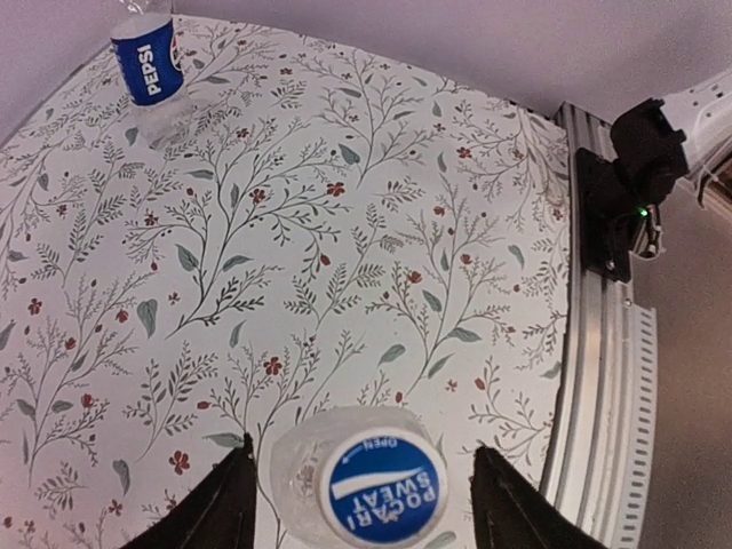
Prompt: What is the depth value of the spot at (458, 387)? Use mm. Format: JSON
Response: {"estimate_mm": 300}

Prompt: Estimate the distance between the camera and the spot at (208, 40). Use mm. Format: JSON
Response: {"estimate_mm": 477}

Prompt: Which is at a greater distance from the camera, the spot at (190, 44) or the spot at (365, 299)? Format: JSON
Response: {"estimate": "spot at (190, 44)"}

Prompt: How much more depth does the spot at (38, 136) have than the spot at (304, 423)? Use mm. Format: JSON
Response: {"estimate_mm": 87}

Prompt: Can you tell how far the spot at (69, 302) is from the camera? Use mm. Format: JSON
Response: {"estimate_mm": 280}

